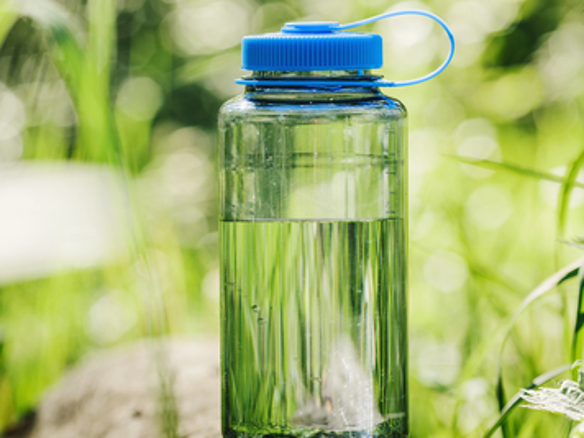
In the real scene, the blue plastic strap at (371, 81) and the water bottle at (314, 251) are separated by 3.5in, point to point.
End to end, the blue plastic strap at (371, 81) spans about 4.1in.
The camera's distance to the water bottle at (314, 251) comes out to 21.0in.
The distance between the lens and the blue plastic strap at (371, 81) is 20.0in.
